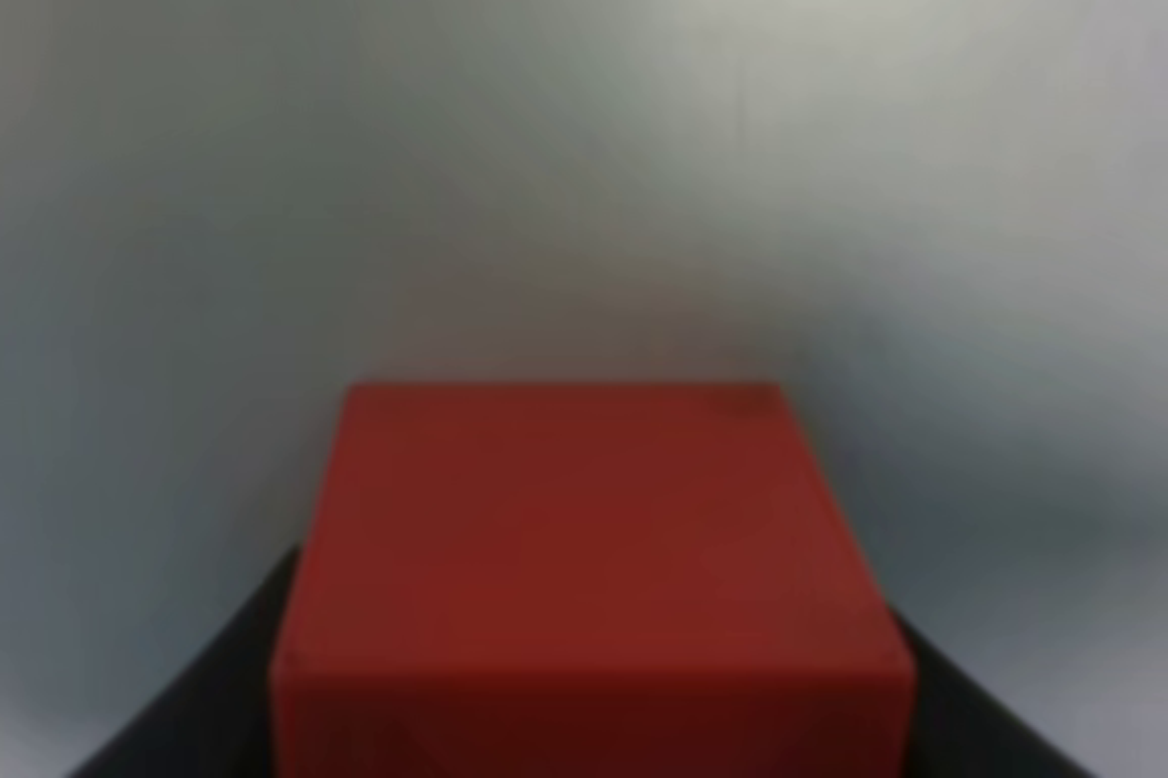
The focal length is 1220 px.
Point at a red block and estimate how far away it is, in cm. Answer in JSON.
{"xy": [558, 580], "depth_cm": 8.6}
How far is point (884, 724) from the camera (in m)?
0.080
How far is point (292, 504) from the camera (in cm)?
12.3
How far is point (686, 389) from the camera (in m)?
0.117
